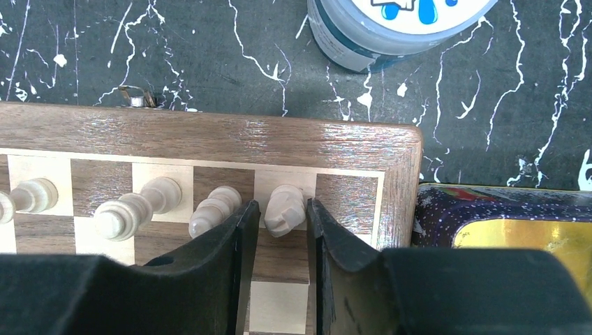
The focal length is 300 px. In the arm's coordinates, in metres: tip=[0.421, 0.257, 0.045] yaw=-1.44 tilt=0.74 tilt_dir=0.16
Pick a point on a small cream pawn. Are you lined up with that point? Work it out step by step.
Small cream pawn: at (31, 198)
Where the gripper would land, going straight down: (280, 206)
Offset right in the picture ≈ -0.115 m
Offset up in the picture ≈ 0.007 m
Picture right, in the arm's axes = (cos(yaw), sin(yaw)) = (cos(-1.44), sin(-1.44)) = (0.130, -0.991)
Picture up, in the arm's axes = (-sin(yaw), cos(yaw)) = (0.991, 0.130)
Move = offset right × picture right + offset up × picture up = -0.115 × (0.130, -0.991) + 0.007 × (0.991, 0.130) = (-0.008, 0.115) m
Target = tip + move = (0.421, 0.257) + (-0.008, 0.115) = (0.413, 0.372) m
Length of the move = √((-0.008)² + 0.115²) = 0.115 m
Lined up (within 0.02 m)? 0.115 ≥ 0.02, so no
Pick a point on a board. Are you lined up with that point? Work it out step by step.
Board: at (99, 149)
Where the gripper would land, going straight down: (280, 206)
Offset right in the picture ≈ -0.089 m
Offset up in the picture ≈ 0.029 m
Picture right, in the arm's axes = (cos(yaw), sin(yaw)) = (cos(-1.44), sin(-1.44)) = (0.130, -0.991)
Picture up, in the arm's axes = (-sin(yaw), cos(yaw)) = (0.991, 0.130)
Move = offset right × picture right + offset up × picture up = -0.089 × (0.130, -0.991) + 0.029 × (0.991, 0.130) = (0.017, 0.092) m
Target = tip + move = (0.421, 0.257) + (0.017, 0.092) = (0.438, 0.349) m
Length of the move = √(0.017² + 0.092²) = 0.094 m
Lined up (within 0.02 m)? 0.094 ≥ 0.02, so no
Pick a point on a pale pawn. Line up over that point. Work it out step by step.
Pale pawn: at (122, 214)
Where the gripper would land, going straight down: (280, 206)
Offset right in the picture ≈ -0.052 m
Offset up in the picture ≈ 0.008 m, after correcting for the viewing angle (in raw pixels, the point is below the landing spot)
Picture right, in the arm's axes = (cos(yaw), sin(yaw)) = (cos(-1.44), sin(-1.44)) = (0.130, -0.991)
Picture up, in the arm's axes = (-sin(yaw), cos(yaw)) = (0.991, 0.130)
Move = offset right × picture right + offset up × picture up = -0.052 × (0.130, -0.991) + 0.008 × (0.991, 0.130) = (0.001, 0.053) m
Target = tip + move = (0.421, 0.257) + (0.001, 0.053) = (0.422, 0.310) m
Length of the move = √(0.001² + 0.053²) = 0.053 m
Lined up before the move (within 0.02 m)? 0.053 ≥ 0.02, so no
